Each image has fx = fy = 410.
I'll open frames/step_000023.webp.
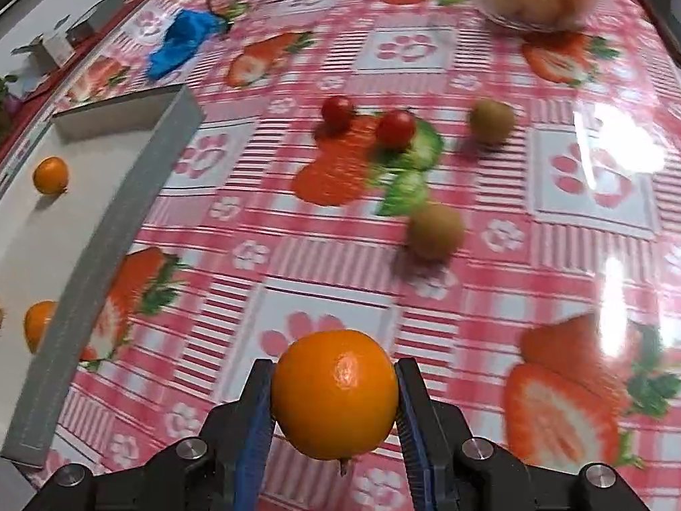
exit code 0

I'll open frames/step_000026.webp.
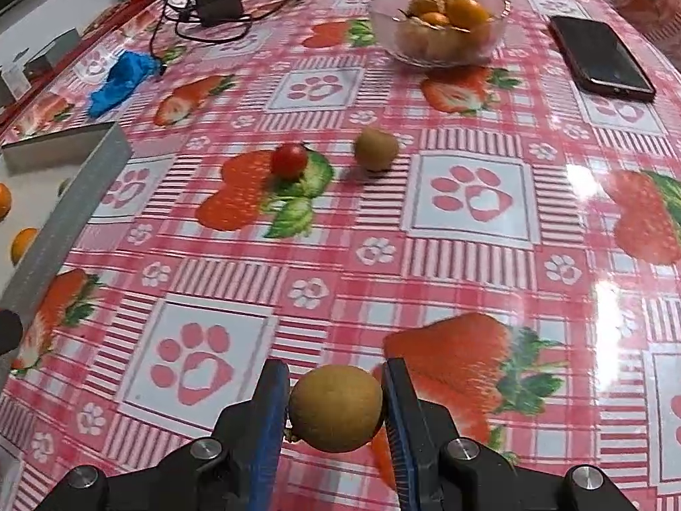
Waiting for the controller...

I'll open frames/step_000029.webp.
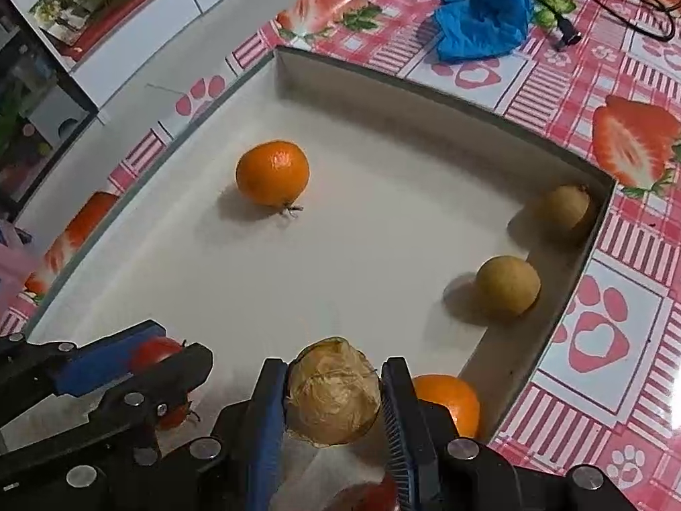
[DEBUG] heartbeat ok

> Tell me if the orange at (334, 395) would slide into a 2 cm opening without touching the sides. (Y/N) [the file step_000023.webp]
N
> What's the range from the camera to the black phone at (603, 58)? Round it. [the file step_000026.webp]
Estimated at 28 cm.
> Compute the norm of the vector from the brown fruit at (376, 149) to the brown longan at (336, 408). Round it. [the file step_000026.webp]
Roughly 17 cm in a straight line.
